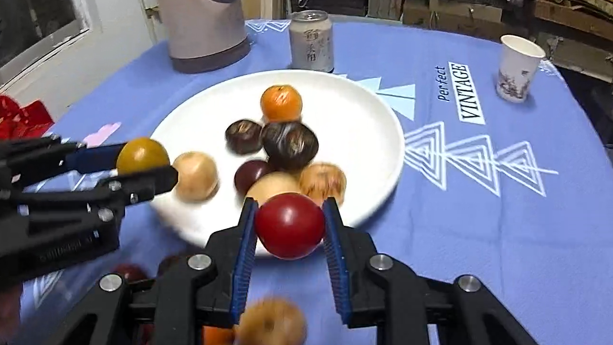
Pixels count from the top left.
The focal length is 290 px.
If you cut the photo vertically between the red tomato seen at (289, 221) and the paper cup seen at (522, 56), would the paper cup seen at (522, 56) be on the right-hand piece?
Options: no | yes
yes

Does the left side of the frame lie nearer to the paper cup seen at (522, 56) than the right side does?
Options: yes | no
no

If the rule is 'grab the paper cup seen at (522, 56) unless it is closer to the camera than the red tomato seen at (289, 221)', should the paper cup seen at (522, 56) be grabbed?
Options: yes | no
yes

